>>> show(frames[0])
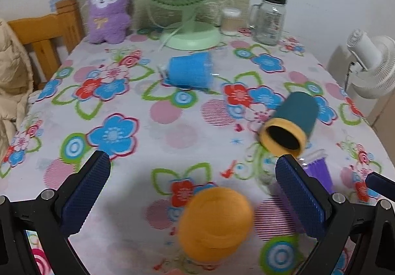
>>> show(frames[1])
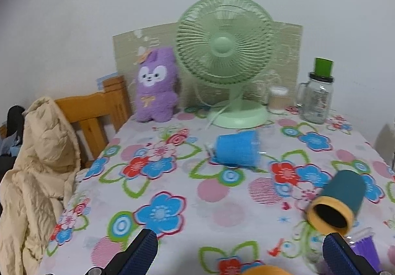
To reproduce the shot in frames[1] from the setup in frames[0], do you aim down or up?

up

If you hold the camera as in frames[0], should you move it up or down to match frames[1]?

up

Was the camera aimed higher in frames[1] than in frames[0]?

yes

